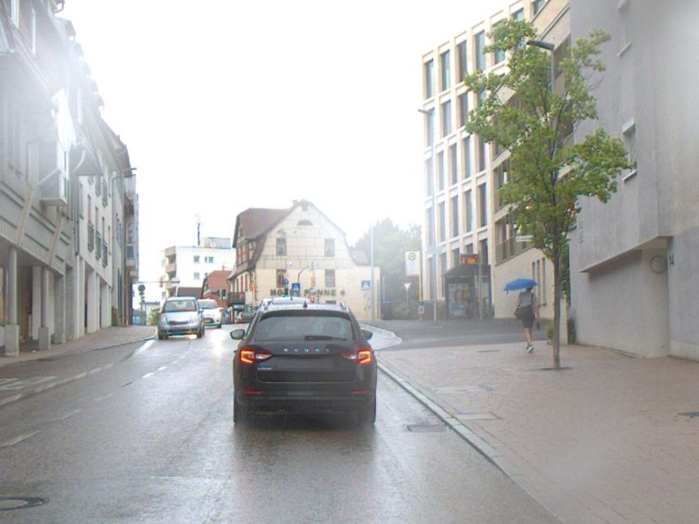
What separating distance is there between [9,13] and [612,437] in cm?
2434

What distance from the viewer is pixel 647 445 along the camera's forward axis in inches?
512

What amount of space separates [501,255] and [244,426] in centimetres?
5747

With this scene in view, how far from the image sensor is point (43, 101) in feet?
122

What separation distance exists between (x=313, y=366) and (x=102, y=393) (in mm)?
7898

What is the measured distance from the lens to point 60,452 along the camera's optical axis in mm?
13544

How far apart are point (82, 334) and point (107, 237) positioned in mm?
10789

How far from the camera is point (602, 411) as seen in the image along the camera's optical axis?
54.4 ft

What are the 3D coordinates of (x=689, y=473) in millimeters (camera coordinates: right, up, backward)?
(2964, -1762, -11194)

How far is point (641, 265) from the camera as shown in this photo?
95.3 feet

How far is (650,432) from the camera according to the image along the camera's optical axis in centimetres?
1391

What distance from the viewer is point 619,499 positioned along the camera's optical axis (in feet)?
32.5

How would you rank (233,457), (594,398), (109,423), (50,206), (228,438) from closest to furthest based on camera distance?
(233,457) < (228,438) < (109,423) < (594,398) < (50,206)

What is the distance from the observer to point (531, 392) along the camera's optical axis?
65.4ft

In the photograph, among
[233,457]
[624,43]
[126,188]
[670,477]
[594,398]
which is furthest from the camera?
[126,188]

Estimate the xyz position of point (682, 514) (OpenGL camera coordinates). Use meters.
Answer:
(2.39, -1.72, -9.17)

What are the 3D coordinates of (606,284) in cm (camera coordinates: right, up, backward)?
(644, -53, -3224)

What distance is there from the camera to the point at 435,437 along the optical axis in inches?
564

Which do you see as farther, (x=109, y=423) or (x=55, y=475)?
(x=109, y=423)

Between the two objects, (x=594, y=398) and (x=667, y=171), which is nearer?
(x=594, y=398)

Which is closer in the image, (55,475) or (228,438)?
(55,475)

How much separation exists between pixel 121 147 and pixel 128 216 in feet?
41.3

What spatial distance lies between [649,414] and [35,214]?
2677cm
